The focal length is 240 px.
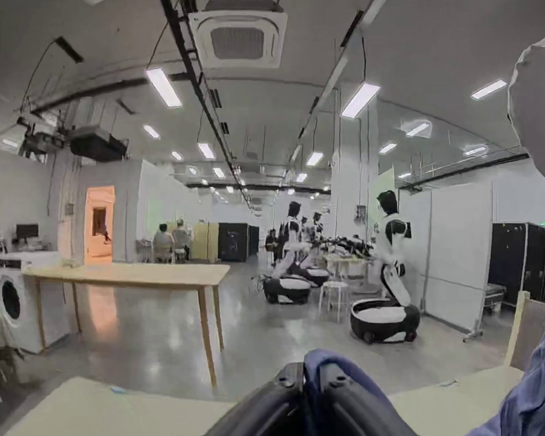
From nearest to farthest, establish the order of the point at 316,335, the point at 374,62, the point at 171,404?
1. the point at 171,404
2. the point at 316,335
3. the point at 374,62

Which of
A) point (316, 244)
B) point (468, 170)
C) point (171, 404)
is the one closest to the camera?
point (171, 404)

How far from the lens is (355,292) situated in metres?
4.286

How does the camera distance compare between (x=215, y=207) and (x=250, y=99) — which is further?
(x=215, y=207)

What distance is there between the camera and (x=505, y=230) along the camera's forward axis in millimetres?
2733

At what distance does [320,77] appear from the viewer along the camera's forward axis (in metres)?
5.565

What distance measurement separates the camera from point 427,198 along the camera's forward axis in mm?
2931

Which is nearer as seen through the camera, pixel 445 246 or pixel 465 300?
pixel 465 300

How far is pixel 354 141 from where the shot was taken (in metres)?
5.795

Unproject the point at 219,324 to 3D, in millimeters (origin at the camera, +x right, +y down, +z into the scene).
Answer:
(-495, 923, 1982)

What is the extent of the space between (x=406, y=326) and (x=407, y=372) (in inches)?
23.00

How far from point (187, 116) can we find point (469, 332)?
9027 millimetres

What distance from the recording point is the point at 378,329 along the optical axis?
194.7 centimetres

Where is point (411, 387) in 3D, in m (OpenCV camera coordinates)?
(0.945, 1.164, 1.190)

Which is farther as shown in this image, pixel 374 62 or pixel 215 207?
pixel 215 207

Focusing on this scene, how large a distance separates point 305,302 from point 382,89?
575.8cm

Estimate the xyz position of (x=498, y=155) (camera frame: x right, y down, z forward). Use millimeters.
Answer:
(6772, -2368, 5159)

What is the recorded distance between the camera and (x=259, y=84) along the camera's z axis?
20.217 feet

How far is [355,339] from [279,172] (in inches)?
293.15

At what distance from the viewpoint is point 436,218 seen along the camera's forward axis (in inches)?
107.15

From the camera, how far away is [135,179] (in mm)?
6127

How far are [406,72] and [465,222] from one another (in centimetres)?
436.0

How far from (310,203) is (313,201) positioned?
0.351ft
